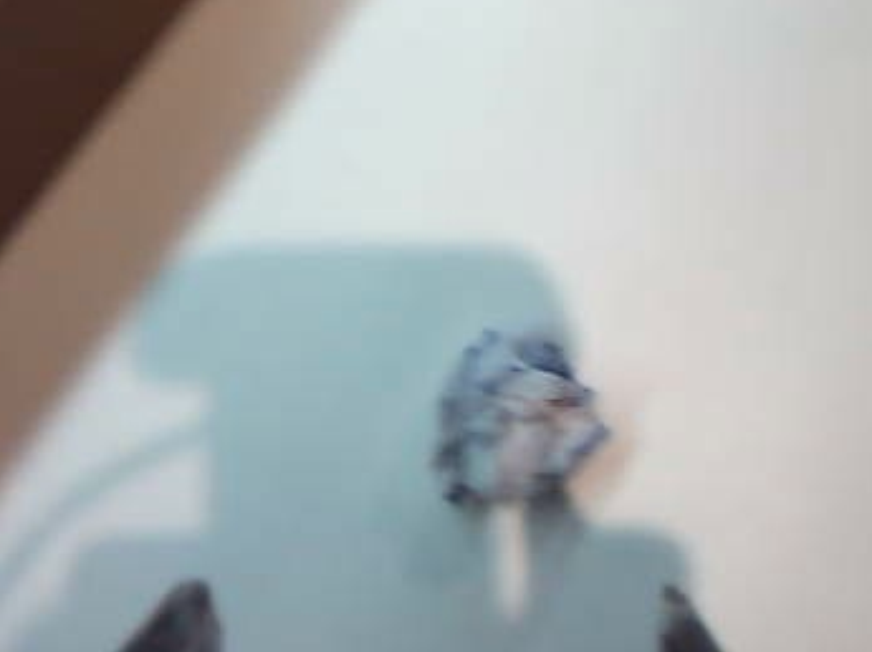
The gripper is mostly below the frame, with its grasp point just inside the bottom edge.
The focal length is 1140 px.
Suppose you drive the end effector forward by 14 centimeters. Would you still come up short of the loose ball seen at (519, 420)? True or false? False.
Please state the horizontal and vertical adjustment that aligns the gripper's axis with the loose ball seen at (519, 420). 0.4 centimeters to the right, 6.4 centimeters down.
